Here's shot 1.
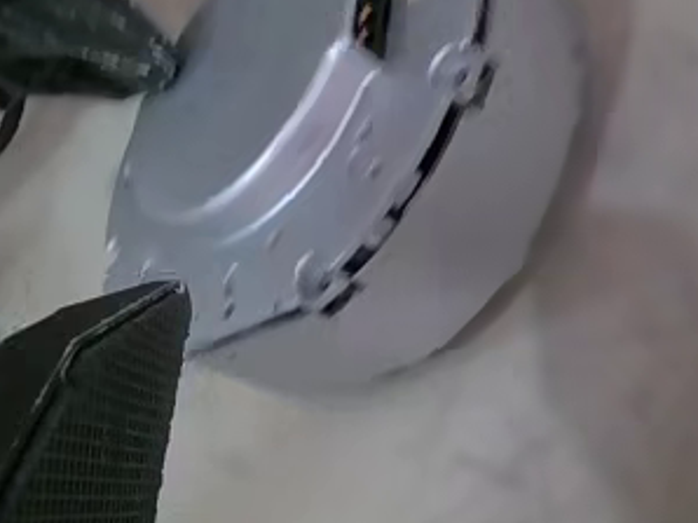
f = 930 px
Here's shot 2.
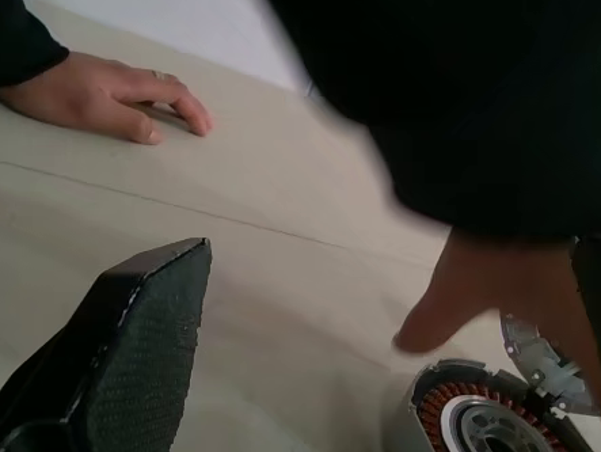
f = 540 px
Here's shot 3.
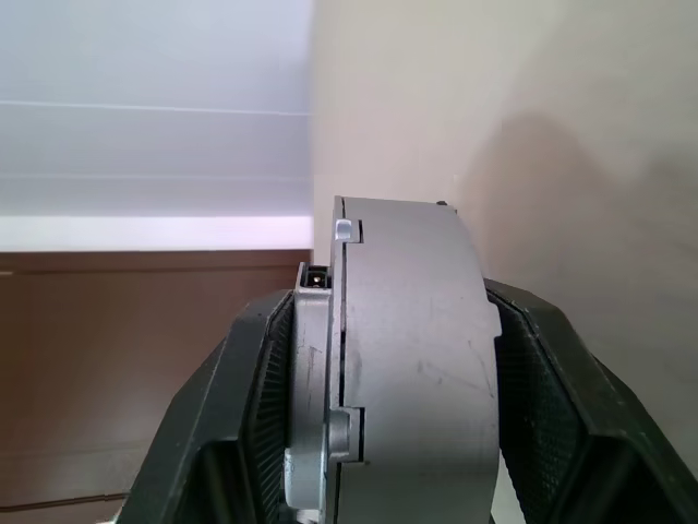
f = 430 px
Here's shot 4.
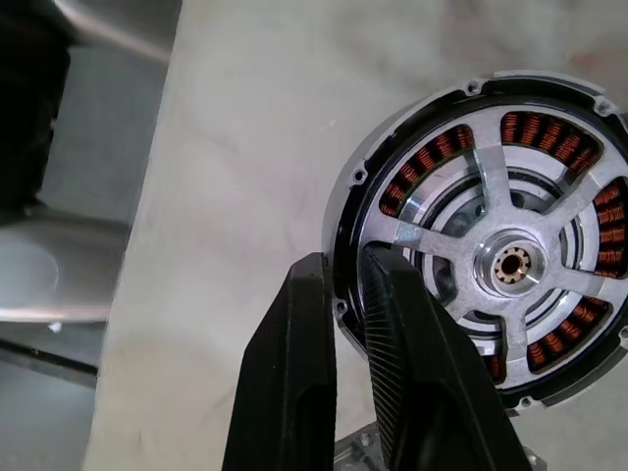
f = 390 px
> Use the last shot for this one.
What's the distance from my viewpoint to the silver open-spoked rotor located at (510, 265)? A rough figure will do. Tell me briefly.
From the lens, the silver open-spoked rotor located at (510, 265) is about 0.10 meters away.
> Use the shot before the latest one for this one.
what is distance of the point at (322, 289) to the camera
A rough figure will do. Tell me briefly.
Seen from the camera, the point at (322, 289) lies at a depth of 0.09 meters.
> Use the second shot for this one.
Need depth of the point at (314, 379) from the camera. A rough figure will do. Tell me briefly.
The range from the camera to the point at (314, 379) is 0.25 meters.
